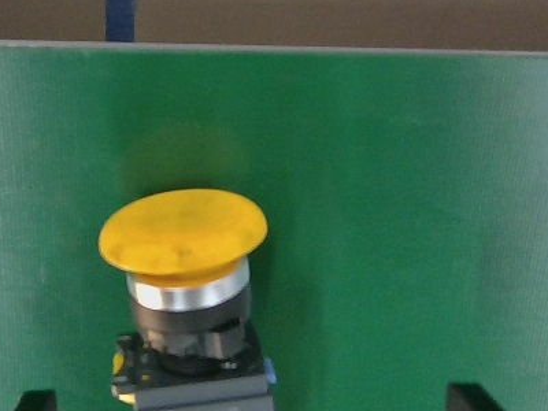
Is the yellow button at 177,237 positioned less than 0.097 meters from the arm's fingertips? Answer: yes
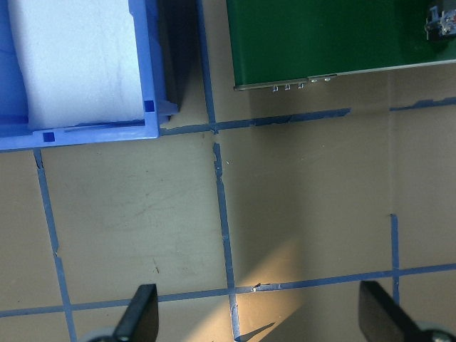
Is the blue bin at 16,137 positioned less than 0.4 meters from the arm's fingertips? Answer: yes
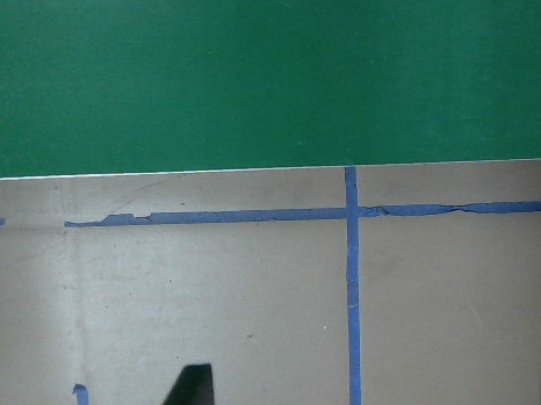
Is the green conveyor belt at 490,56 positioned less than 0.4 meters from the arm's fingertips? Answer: yes
